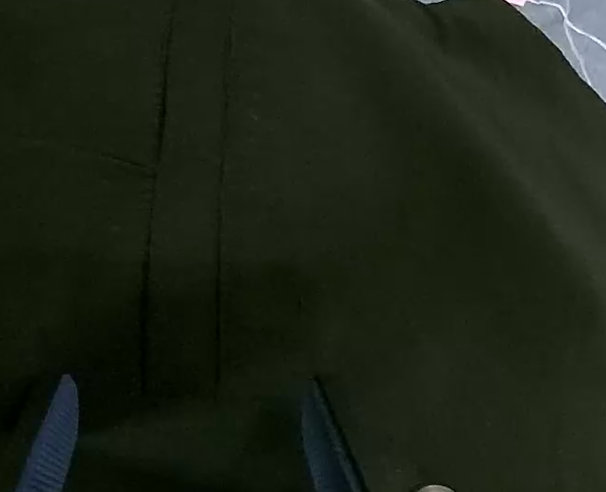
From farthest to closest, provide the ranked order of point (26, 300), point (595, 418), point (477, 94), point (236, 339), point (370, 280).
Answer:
point (477, 94), point (595, 418), point (370, 280), point (236, 339), point (26, 300)

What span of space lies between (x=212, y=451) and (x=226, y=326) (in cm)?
2.9

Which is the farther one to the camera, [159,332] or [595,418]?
[595,418]

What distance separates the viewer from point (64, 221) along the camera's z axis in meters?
0.113

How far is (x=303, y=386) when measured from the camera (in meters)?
0.135

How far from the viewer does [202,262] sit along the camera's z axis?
131mm

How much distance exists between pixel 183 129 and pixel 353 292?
0.193 ft

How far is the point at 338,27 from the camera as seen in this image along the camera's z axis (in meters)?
0.156

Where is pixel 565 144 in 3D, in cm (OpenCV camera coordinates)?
(11.8, -4.3, 23.5)

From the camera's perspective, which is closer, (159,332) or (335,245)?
(159,332)

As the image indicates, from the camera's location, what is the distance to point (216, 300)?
131mm

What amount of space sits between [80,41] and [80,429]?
87 mm

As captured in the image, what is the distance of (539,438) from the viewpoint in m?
0.165

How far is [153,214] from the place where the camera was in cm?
12.7

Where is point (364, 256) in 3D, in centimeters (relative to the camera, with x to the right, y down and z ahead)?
(1.6, 0.3, 15.2)

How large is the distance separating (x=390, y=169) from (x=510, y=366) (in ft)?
0.226

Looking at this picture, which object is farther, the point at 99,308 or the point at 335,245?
the point at 335,245

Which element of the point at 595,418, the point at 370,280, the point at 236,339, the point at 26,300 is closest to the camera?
the point at 26,300

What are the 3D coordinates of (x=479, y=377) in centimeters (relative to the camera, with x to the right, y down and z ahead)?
(5.1, 3.7, 15.8)

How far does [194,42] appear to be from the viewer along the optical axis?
0.139 metres

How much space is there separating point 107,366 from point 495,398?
11.0cm

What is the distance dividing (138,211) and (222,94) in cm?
3.8

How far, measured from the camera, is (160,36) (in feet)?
0.440
